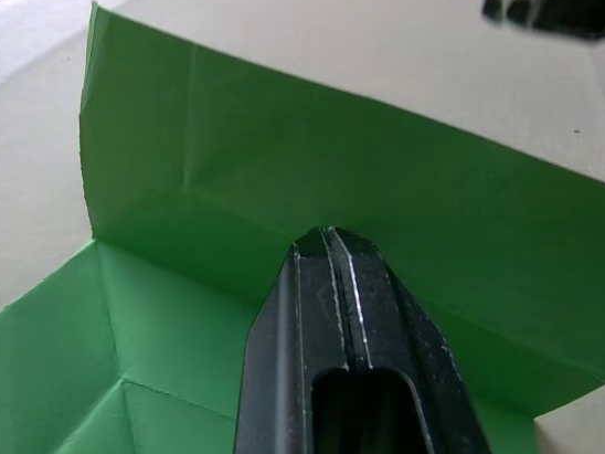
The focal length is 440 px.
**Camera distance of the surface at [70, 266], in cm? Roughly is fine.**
approx. 12 cm

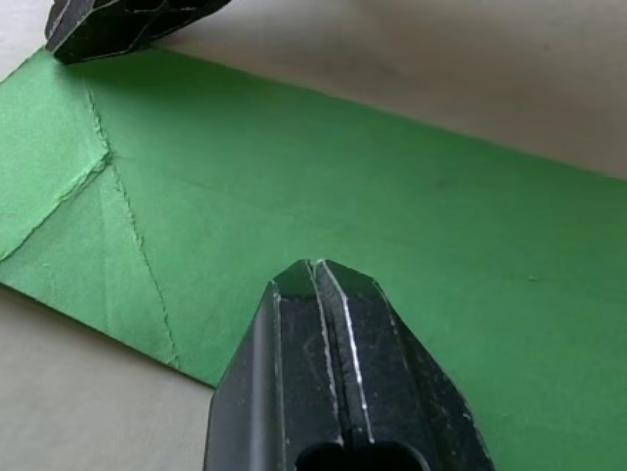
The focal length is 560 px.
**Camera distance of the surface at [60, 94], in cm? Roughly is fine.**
approx. 12 cm

